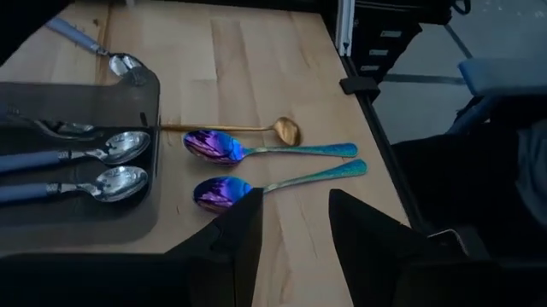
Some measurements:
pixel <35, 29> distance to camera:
12.9 centimetres
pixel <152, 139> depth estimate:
27.6 centimetres
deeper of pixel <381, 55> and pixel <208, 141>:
Pixel <381, 55>
